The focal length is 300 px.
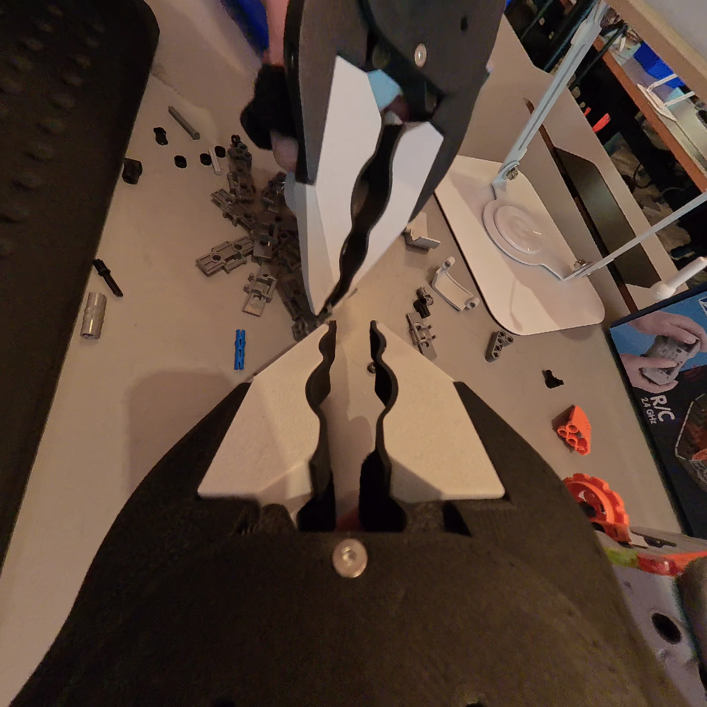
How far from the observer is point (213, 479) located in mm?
65

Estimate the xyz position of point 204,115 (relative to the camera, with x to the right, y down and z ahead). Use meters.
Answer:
(-0.119, -0.189, 0.235)

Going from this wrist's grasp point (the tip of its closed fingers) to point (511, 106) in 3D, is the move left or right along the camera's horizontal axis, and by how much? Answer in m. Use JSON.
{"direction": "right", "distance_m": 0.247}

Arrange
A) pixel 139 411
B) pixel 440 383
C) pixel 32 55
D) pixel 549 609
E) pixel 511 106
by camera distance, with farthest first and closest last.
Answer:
pixel 511 106, pixel 32 55, pixel 139 411, pixel 440 383, pixel 549 609

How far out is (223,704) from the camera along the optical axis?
0.036 meters

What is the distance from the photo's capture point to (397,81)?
0.127 meters

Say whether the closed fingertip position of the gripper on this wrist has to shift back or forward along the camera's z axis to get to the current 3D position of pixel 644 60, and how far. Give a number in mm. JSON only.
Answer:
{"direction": "forward", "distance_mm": 1479}

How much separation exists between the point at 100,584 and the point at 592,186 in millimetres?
640

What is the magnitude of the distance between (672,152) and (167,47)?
1.883 meters

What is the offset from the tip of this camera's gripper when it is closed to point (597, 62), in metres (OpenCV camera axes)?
(1.336, -1.584, 1.475)

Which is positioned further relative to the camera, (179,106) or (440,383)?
(179,106)

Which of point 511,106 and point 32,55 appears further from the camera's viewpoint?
point 511,106

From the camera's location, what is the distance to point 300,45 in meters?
0.094

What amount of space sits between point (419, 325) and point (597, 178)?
0.493 metres

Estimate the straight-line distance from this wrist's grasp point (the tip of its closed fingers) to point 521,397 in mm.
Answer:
163

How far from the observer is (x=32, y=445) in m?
0.125

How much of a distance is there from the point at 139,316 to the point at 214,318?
0.037 meters

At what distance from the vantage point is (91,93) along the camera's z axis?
0.184 meters

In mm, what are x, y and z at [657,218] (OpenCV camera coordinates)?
(1452, -644, 1415)

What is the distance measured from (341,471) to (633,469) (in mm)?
253

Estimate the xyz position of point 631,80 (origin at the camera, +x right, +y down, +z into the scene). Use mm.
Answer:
(1311, -1285, 1398)

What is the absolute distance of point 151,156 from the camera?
0.669 feet

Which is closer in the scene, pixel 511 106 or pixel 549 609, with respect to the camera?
pixel 549 609

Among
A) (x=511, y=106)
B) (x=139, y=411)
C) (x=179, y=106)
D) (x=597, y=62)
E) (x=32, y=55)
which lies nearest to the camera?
(x=139, y=411)

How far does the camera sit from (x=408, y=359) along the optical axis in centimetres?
10.5

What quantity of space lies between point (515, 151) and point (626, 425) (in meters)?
0.285

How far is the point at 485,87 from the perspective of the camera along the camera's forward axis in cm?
45.8
